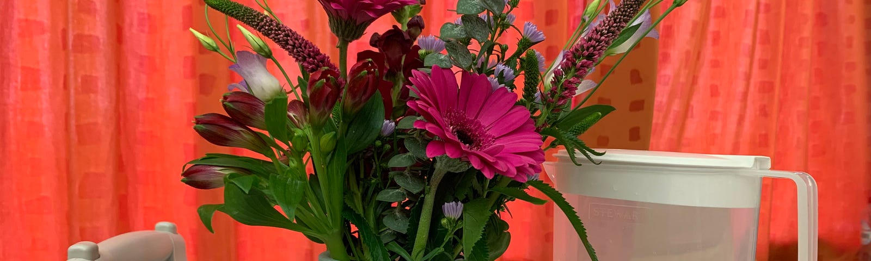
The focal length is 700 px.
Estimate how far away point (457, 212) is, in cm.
43.5
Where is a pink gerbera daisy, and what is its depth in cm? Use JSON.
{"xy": [477, 124], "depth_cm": 42.0}
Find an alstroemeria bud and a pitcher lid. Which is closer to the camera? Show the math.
Alstroemeria bud: pixel (229, 133), depth ~ 41.9 cm
Pitcher lid: pixel (676, 159), depth ~ 56.7 cm
Depths: 41.9 < 56.7
Closer to the camera: alstroemeria bud
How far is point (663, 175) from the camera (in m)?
0.569
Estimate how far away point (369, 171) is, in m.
0.474
